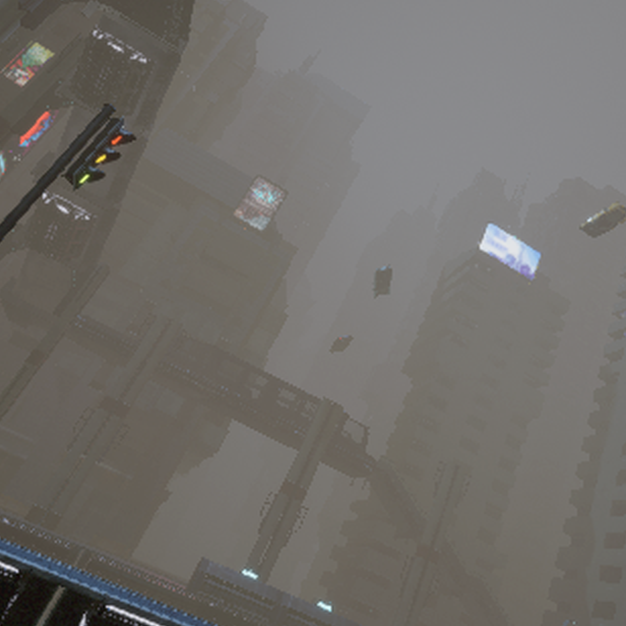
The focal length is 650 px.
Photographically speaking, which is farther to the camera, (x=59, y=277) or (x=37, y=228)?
(x=59, y=277)

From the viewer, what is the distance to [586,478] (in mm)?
67283

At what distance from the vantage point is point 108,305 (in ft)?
255

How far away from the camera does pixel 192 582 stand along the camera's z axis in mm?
46626

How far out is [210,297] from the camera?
77.2 m

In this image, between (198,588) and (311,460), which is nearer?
(198,588)

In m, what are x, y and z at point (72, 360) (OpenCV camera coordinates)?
(-24.06, 4.42, 75.41)

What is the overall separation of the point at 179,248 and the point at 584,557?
54.3 m

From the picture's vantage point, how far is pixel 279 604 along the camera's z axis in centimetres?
4702

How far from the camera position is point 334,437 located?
64392mm

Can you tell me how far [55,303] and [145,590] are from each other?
83.1 ft

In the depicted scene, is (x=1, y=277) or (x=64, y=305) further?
(x=1, y=277)

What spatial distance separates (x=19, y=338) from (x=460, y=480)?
4763cm

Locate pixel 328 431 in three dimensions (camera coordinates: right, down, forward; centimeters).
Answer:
(204, 1066, 6224)

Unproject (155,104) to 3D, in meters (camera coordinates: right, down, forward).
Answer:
(-9.98, -14.04, 44.85)

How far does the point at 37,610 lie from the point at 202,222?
6945 cm

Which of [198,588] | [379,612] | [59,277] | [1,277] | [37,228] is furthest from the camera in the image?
[1,277]

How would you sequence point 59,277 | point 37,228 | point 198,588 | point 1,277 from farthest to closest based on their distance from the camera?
point 1,277 → point 59,277 → point 37,228 → point 198,588

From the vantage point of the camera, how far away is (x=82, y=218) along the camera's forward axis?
51460mm

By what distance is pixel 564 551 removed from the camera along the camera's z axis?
212 ft

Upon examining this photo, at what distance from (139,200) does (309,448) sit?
1553 inches

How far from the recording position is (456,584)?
64.1 meters

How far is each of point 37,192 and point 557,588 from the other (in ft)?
205
